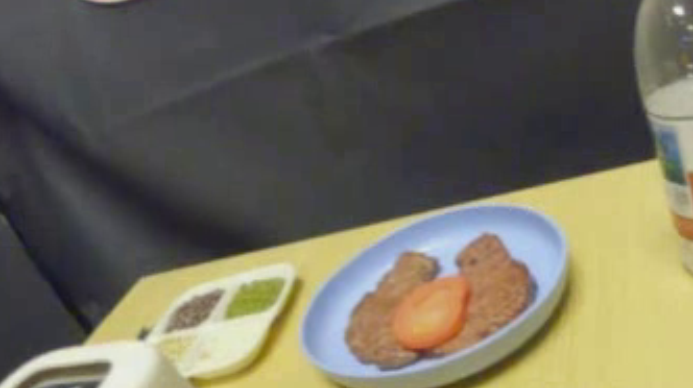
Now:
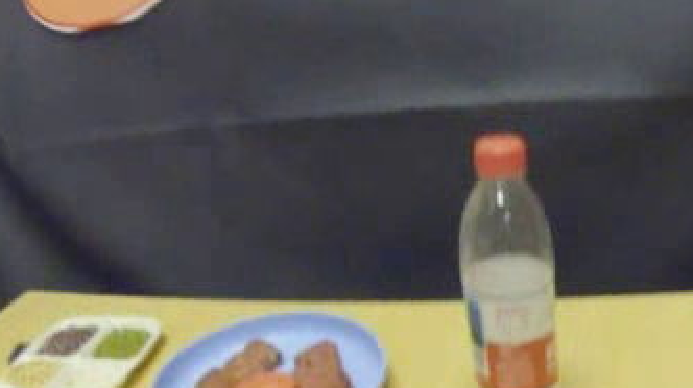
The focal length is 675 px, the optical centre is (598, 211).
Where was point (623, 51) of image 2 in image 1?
out of view
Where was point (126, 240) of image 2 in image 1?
[234, 195]
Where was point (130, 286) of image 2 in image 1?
[250, 243]
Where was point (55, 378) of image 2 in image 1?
[188, 353]
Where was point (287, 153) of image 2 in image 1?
[392, 58]
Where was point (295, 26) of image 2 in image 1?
out of view
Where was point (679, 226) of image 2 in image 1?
out of view
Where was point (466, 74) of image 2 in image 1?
out of view
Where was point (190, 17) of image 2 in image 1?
out of view
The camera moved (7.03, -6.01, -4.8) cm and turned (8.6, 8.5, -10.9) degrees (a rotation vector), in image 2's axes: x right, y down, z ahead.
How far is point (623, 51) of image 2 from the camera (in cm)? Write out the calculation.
Same point in image 1: out of view, so can't triangulate
Depth ≈ 72.2 cm
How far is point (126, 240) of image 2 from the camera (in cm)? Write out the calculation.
Same point in image 1: (234, 195)
Lens distortion: too large to triangulate
Depth ≈ 74.0 cm
